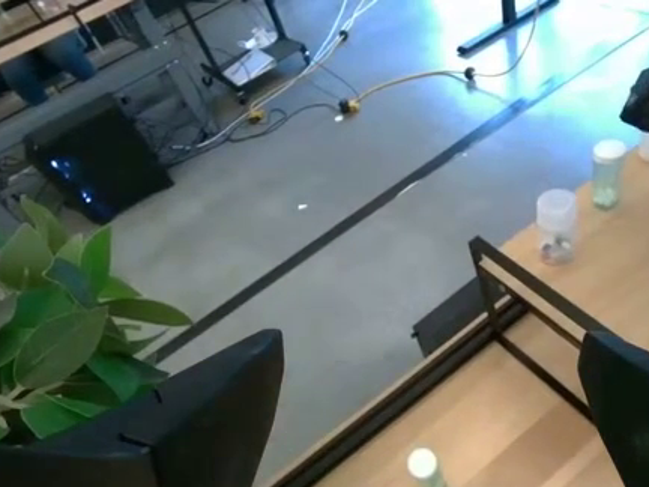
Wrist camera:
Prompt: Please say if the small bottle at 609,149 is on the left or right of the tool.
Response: Right, judging by the image.

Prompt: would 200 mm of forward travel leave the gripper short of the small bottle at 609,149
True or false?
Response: True

